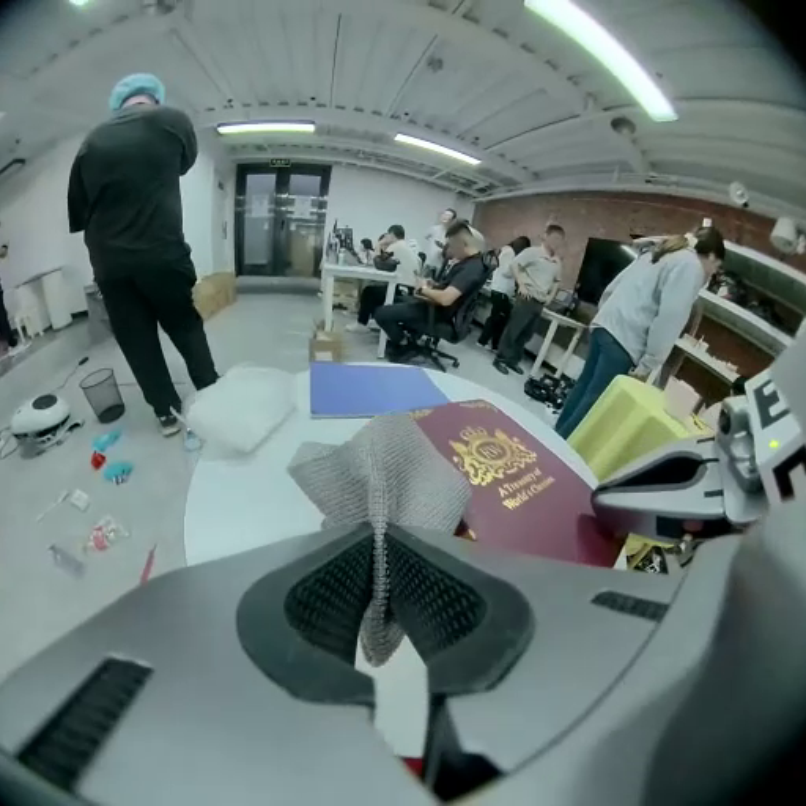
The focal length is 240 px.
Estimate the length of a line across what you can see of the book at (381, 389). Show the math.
Real size ~ 20.8 cm
Opposite edges: (310, 389), (438, 389)
Apparent size = 438 - 310 = 128 px
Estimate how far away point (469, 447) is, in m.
0.213
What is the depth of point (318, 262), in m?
4.265
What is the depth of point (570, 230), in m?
2.164
